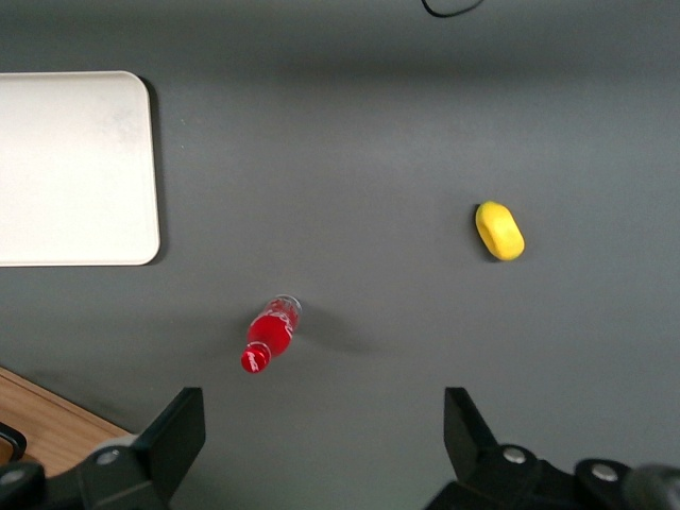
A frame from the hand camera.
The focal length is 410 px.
Tell me if point (392,410) is beyond 100 cm from the camera.

no

Could you estimate how far point (199,65) is from the camera in centimetres?

56.2 cm

What's the camera's distance to point (226,139) in centimetres?

57.6 cm

Distance from point (485,255) to point (199,65) in centimetres?

48.4 cm

Does point (400,451) lie beyond 27 cm of the camera?

yes

What is the Euclidean distance between point (592,210) and point (392,410) in centimetres?

41.8 cm

Would point (485,255) be more than 30 cm from the camera in this shot?

yes

Depth reading at point (276,401) in centimetres?

63.2 cm

